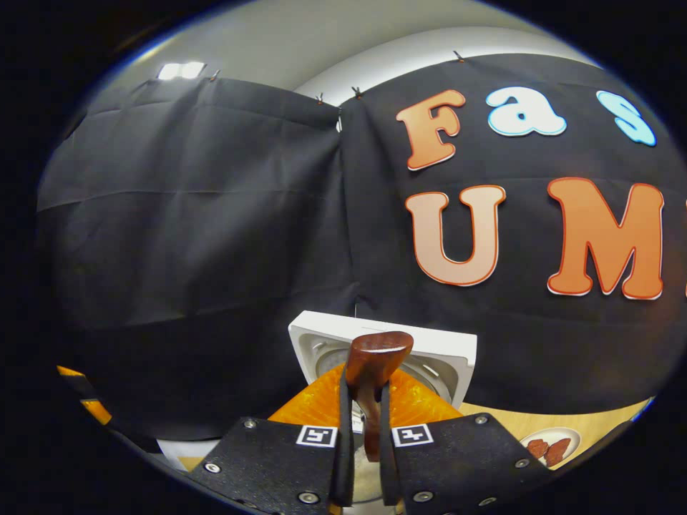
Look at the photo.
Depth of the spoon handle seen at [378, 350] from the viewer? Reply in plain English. The spoon handle seen at [378, 350] appears at a camera distance of 8.9 centimeters.
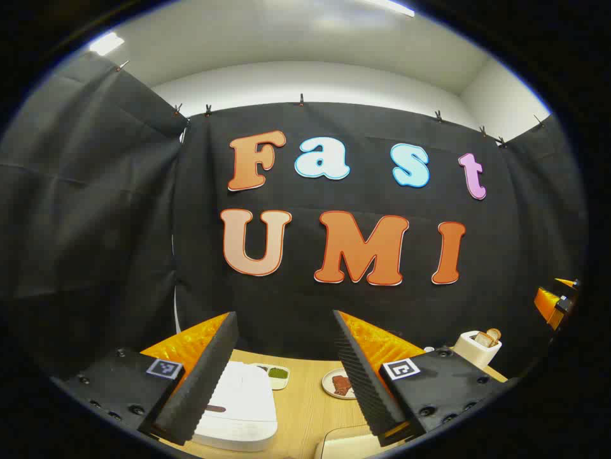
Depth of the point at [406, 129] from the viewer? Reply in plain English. The point at [406, 129] appears at a camera distance of 81.3 centimeters.
